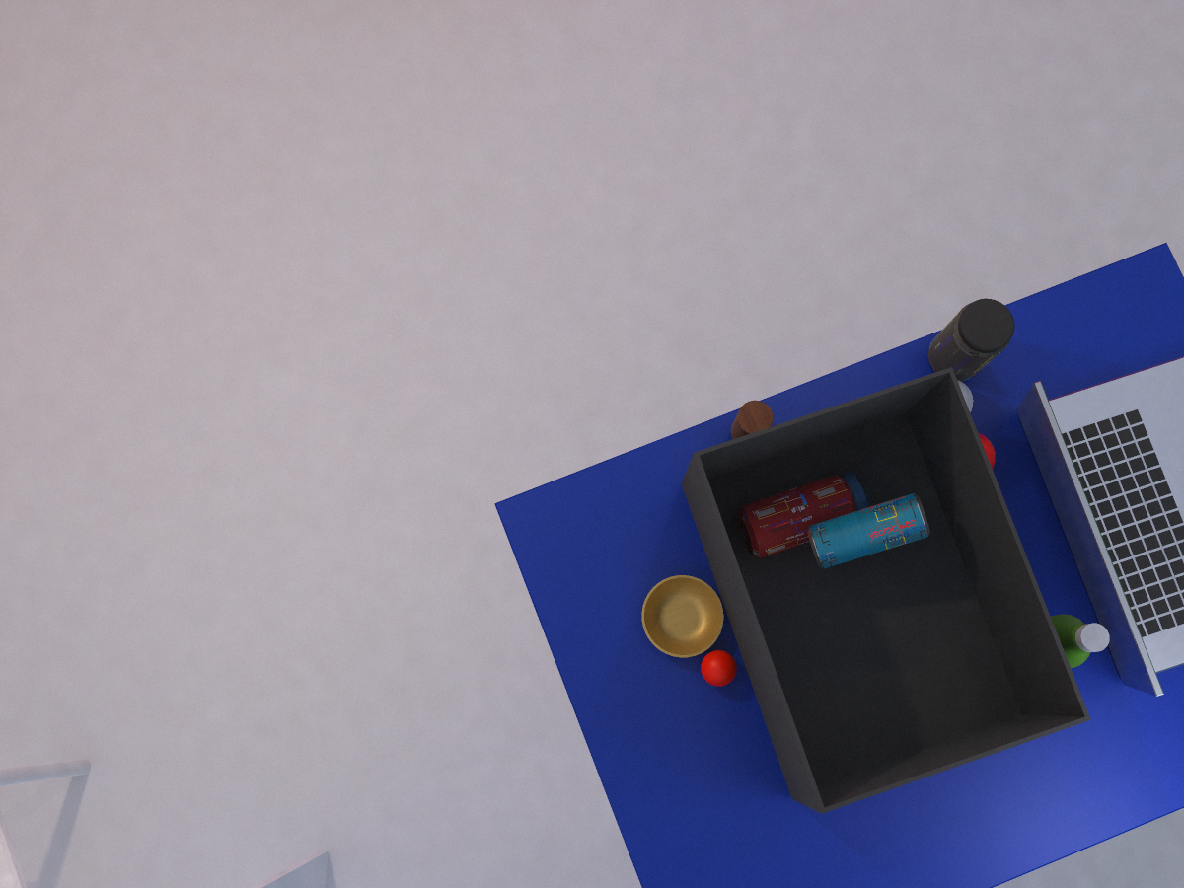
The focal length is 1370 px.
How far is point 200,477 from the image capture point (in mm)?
2591

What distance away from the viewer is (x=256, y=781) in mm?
2487

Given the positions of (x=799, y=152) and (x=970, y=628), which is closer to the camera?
(x=970, y=628)

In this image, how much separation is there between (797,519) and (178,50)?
70.31 inches

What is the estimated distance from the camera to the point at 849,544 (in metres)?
1.581

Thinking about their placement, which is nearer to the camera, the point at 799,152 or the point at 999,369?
the point at 999,369

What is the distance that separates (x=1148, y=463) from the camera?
66.67 inches

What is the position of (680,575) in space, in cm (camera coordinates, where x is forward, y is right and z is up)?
(165.5, 10.7, -15.9)

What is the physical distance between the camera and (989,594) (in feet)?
5.319

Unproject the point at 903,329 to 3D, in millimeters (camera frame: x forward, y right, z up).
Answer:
(2639, 599, 221)

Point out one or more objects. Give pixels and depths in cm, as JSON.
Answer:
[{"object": "laptop", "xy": [1127, 504], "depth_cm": 168.4}, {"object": "jar", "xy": [797, 513], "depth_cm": 162.6}]

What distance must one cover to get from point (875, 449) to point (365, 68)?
1.514 metres

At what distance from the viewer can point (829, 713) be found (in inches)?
64.91

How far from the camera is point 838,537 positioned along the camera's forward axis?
158.3cm

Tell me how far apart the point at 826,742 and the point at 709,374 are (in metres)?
1.099

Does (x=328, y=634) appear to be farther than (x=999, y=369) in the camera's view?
Yes

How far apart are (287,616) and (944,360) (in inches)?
54.60

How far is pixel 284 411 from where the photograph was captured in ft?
8.575
